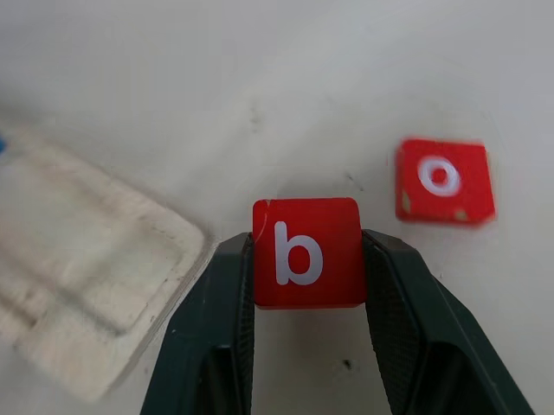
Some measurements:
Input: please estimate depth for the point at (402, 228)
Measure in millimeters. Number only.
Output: 120
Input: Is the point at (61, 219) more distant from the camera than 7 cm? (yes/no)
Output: Yes.
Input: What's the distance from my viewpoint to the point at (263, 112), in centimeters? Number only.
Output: 14.1
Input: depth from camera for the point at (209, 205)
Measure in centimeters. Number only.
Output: 12.4
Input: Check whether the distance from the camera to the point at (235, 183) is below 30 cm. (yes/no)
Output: Yes.
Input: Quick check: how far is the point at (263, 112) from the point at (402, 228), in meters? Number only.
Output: 0.071
